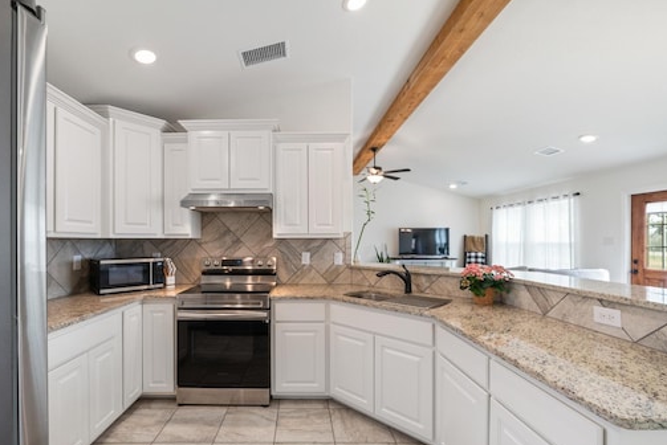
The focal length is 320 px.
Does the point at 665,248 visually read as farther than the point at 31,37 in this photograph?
Yes

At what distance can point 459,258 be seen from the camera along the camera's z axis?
8.75 meters

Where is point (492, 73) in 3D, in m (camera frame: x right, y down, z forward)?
(1.46, -1.39, 3.24)

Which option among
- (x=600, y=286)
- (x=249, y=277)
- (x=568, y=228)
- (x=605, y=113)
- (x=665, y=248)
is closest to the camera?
(x=600, y=286)

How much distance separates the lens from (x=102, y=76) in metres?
2.31

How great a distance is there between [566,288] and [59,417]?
2.67m

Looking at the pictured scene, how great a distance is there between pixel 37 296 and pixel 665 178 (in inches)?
264

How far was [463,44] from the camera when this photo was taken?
2.63m

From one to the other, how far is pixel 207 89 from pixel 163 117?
625 mm

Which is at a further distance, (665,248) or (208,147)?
(665,248)

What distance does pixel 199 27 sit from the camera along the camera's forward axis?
6.74 ft

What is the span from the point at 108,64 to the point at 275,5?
1.29 meters

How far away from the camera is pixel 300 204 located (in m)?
2.87

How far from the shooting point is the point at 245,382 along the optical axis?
2326 mm

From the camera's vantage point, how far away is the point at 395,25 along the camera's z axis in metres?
2.50

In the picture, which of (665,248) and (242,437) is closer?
(242,437)

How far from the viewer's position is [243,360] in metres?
2.32

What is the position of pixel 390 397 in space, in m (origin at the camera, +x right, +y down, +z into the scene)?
(0.36, 1.17, 2.09)

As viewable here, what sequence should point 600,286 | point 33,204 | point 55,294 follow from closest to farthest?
point 33,204
point 600,286
point 55,294

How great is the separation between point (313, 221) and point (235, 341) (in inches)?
47.6

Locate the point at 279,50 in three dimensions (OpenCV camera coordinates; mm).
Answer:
(-440, -1317, 2496)

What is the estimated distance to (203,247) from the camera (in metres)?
3.02

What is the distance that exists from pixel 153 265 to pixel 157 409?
44.6 inches
